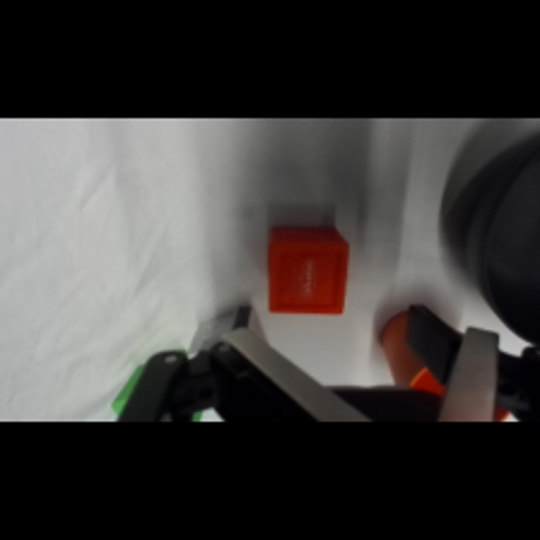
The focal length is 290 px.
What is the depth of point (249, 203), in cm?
24.4
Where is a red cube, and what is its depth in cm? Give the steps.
Position in the image: (307, 268)
Opposite edges: (268, 271), (345, 271)
Size in the image = 345 − 268 = 77 px
Actual size ≈ 5.6 cm
Depth = focal length × actual size / size in the image = 290 × 5.6 / 77 = 21.1 cm
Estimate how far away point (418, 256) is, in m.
0.256
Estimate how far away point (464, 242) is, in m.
0.250
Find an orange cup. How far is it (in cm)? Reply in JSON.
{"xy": [398, 348], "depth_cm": 24.3}
